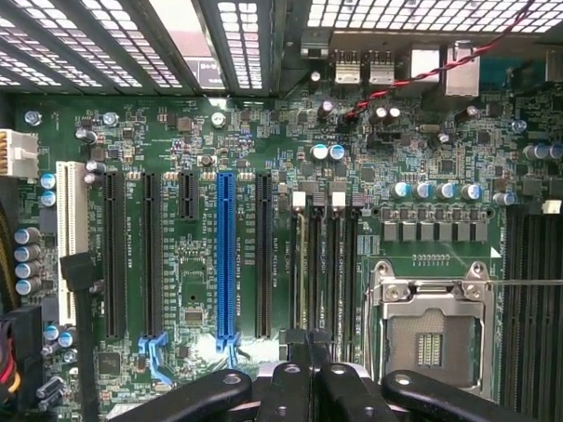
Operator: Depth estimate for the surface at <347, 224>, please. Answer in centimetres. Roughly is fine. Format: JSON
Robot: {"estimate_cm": 20}
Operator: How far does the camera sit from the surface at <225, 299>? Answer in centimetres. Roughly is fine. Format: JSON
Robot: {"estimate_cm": 20}
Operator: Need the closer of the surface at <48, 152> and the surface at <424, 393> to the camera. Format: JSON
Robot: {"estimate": "surface at <424, 393>"}
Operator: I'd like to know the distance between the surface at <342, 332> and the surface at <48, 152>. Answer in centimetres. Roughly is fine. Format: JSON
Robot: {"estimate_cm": 19}
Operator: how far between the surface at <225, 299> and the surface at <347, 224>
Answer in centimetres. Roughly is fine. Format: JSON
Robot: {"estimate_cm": 8}
